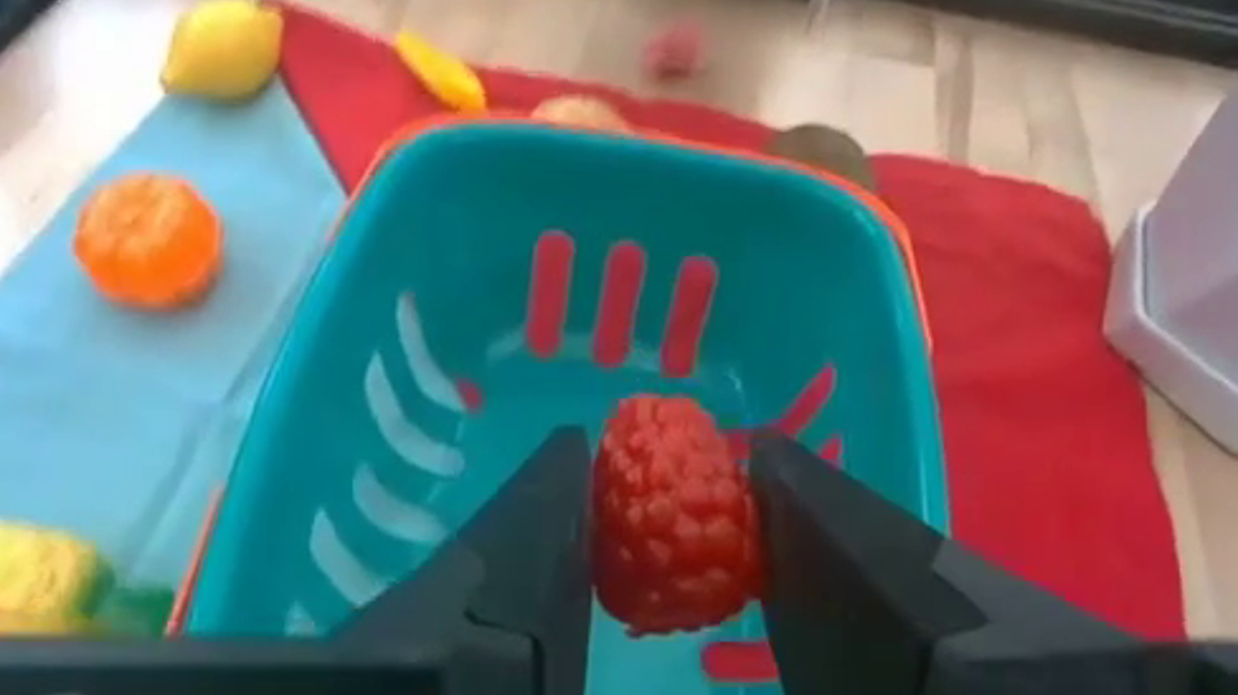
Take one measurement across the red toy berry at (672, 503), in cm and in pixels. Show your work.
Physical size ≈ 2.9 cm
Opposite edges: (663, 399), (683, 629)
Apparent size = √((683 - 663)² + (629 - 399)²) = 231 px
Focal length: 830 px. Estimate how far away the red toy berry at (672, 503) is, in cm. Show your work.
Distance from the camera = focal length · physical size / apparent size = 830 · 2.9 / 231 = 10.4 cm
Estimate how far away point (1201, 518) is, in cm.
31.1
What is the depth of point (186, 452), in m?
0.292
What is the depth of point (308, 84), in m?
0.399
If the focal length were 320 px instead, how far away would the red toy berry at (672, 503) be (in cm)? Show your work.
Distance from the camera = focal length · physical size / apparent size = 320 · 2.9 / 231 = 4.0 cm
